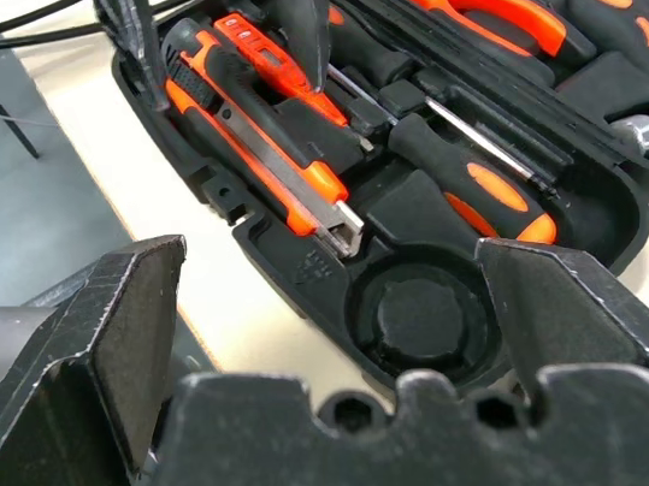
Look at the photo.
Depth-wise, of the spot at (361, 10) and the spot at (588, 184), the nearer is the spot at (588, 184).
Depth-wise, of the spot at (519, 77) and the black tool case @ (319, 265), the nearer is the black tool case @ (319, 265).
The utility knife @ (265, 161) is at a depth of 21.5 cm.
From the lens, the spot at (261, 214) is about 19.4 cm away.
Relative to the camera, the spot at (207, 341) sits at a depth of 19.3 cm.
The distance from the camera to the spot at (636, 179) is 21.2 cm.
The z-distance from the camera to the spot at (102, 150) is 24.3 cm.
